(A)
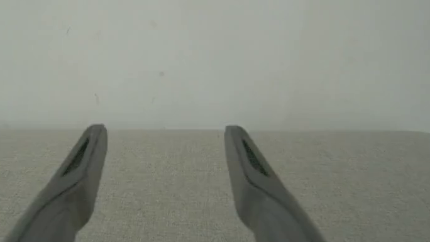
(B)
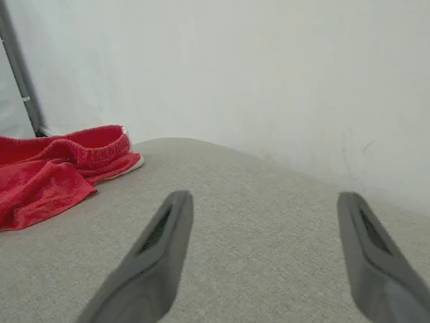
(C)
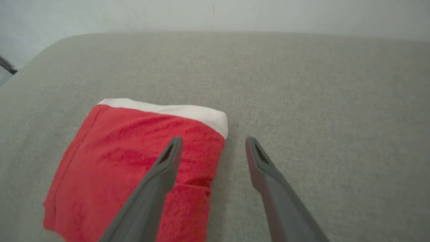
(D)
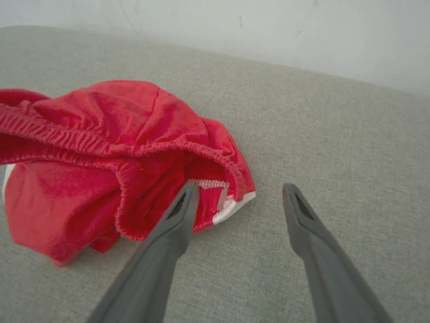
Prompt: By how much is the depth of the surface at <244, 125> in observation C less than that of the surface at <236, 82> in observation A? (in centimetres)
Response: 33.7 centimeters

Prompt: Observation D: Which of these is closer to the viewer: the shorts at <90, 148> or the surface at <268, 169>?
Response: the shorts at <90, 148>

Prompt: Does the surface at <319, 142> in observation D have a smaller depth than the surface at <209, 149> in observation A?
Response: yes

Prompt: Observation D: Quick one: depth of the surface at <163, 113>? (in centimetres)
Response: 16.8 centimeters

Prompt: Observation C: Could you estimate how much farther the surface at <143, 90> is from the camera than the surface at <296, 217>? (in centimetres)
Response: 20.6 centimeters

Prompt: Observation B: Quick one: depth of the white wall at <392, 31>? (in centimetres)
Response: 41.5 centimeters

